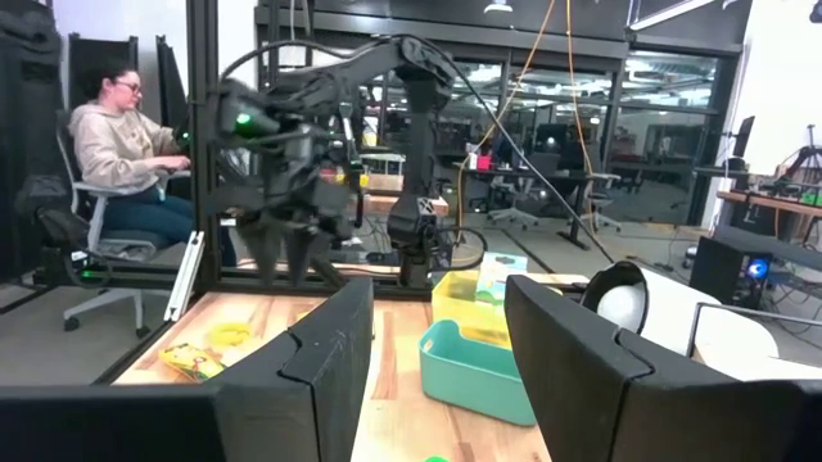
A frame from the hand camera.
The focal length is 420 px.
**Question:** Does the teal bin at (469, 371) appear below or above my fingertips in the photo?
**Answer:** below

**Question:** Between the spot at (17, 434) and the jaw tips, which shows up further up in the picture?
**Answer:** the jaw tips

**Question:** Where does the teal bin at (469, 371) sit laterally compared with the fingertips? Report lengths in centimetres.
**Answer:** 5.5 centimetres right

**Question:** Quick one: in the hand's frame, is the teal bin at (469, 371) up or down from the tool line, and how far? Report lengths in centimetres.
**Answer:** 24.3 centimetres down

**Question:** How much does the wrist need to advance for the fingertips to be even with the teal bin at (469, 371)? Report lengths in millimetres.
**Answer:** 265 millimetres

